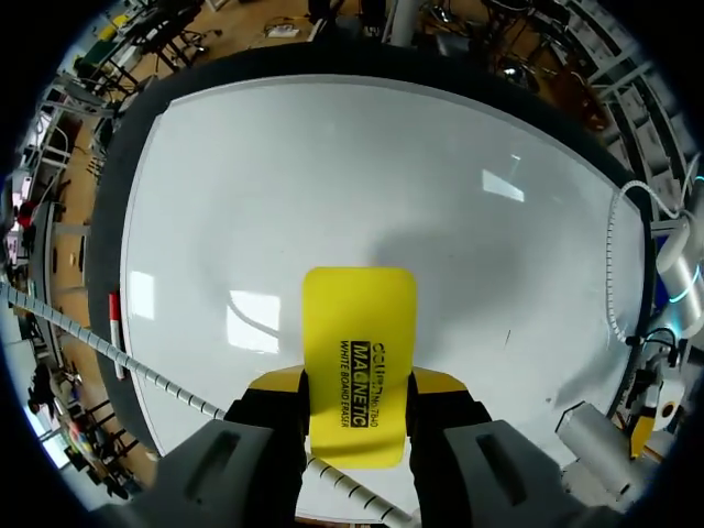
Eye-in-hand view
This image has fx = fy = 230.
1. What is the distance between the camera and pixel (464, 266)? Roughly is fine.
About 7 in
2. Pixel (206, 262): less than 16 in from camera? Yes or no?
Yes
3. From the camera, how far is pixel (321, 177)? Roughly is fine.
About 7 in
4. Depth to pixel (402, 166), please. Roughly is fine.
About 7 in
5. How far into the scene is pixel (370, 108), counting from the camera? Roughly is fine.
About 7 in
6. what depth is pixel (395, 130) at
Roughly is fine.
About 7 in
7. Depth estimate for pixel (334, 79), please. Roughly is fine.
About 7 in
